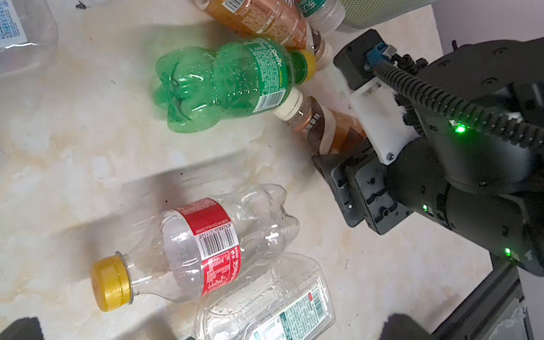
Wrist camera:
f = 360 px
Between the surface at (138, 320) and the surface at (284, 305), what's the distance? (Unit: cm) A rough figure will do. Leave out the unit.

11

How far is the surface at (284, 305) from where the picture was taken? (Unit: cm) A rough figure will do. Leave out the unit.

29

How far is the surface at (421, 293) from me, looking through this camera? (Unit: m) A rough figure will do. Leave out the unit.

0.52

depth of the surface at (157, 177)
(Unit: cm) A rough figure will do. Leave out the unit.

28

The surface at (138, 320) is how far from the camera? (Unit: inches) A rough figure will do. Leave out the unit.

11

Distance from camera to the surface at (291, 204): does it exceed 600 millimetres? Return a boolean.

False

